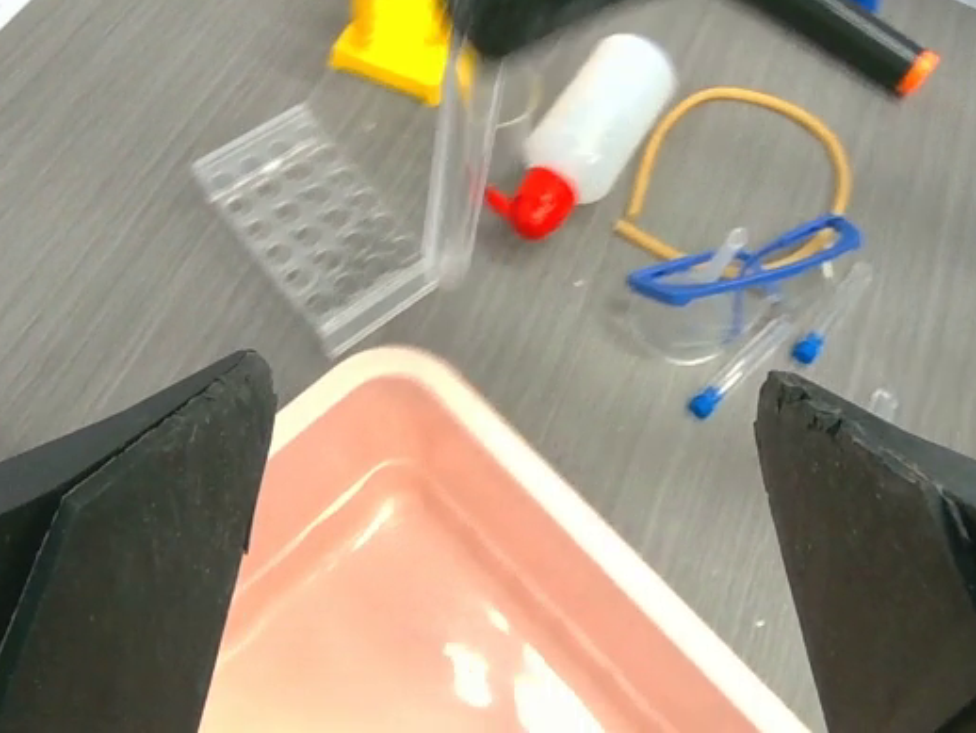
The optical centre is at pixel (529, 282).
Q: Suppose the camera sits at the origin with axes x right, y up, z backward. Where, in centimeters, is the squeeze bottle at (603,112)?
A: (4.5, 10.3, -49.0)
